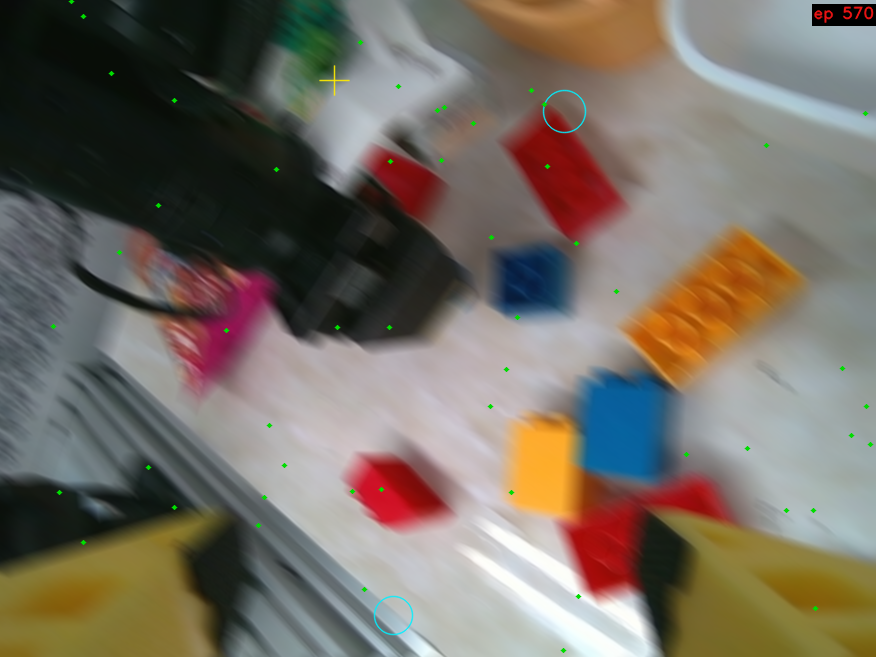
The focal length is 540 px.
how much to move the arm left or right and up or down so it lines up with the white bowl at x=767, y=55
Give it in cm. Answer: right by 14.8 cm, up by 8.1 cm
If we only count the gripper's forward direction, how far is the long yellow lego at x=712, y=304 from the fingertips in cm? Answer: 13.7 cm
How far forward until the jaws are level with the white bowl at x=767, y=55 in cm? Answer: 20.1 cm
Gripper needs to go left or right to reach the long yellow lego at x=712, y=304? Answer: right
